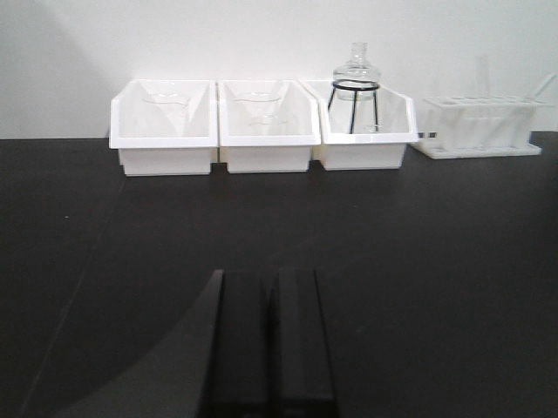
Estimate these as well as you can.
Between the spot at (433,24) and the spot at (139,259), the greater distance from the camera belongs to the spot at (433,24).
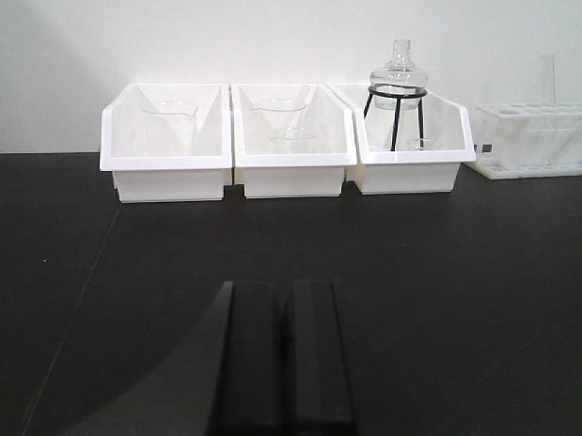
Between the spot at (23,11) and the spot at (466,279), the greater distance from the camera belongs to the spot at (23,11).
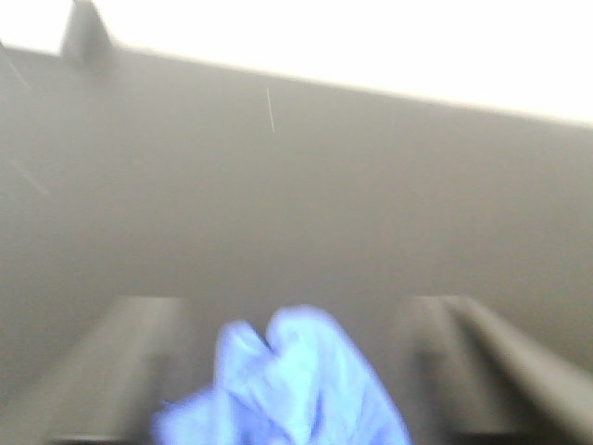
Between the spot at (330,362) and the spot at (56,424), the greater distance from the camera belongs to the spot at (330,362).
